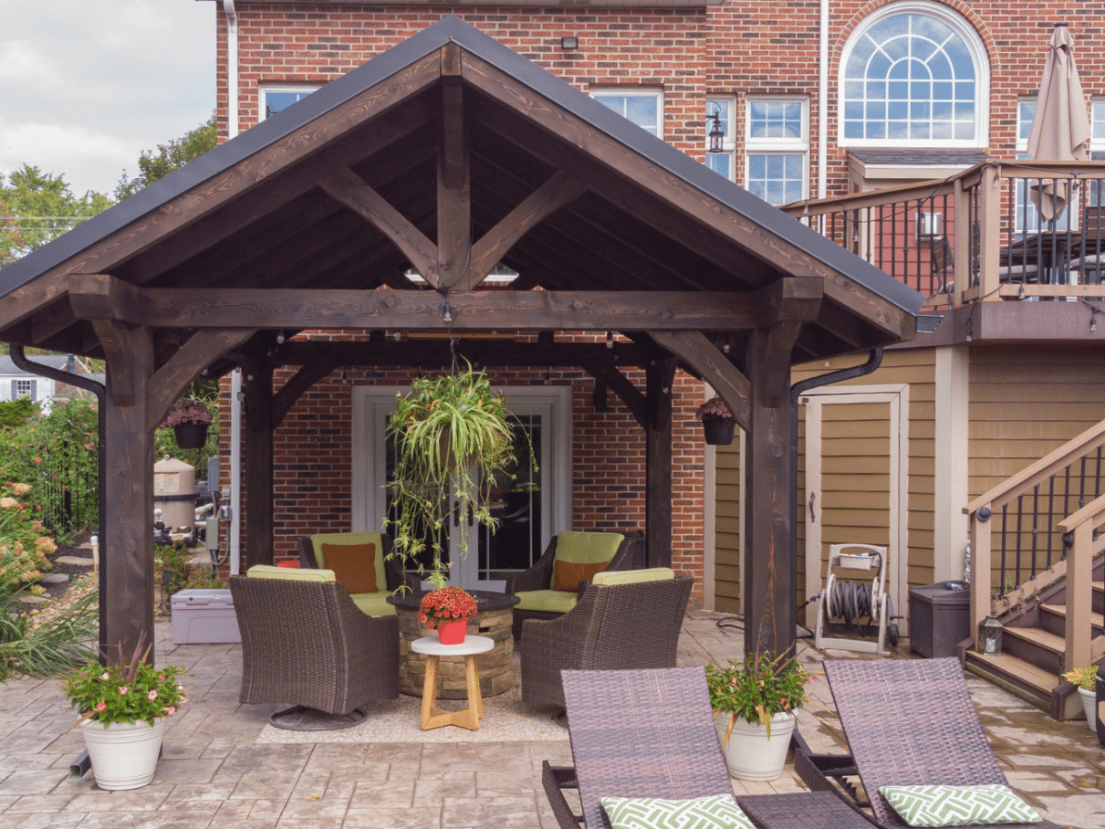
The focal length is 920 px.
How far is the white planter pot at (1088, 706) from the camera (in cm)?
482.8
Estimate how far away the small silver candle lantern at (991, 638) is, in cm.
611.3
